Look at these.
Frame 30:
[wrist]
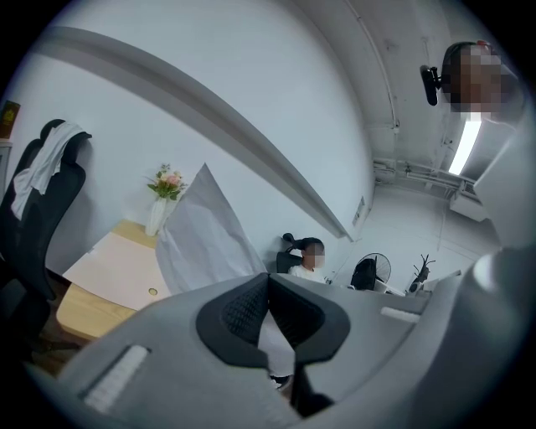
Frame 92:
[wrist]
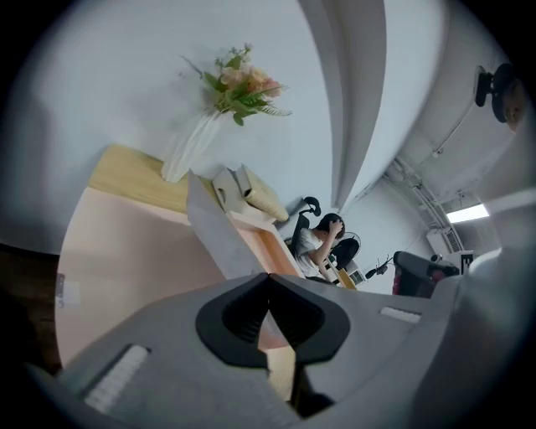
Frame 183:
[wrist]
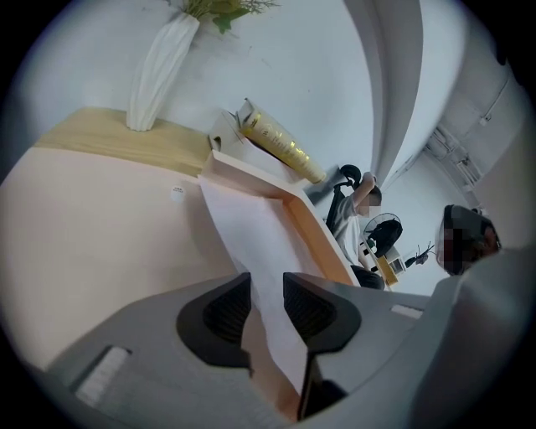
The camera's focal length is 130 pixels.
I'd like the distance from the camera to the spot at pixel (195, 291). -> 0.06 metres
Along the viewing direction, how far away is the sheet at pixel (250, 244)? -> 0.17 metres
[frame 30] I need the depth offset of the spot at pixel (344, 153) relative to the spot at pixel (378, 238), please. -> -0.91 metres
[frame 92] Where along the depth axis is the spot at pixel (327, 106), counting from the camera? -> 0.44 metres
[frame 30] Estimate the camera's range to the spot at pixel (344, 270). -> 2.34 metres
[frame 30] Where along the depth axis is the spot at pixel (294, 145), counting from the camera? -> 0.80 metres
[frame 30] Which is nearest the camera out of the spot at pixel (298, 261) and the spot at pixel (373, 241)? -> the spot at pixel (298, 261)
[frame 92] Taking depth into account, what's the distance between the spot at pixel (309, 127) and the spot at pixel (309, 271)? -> 1.04 metres
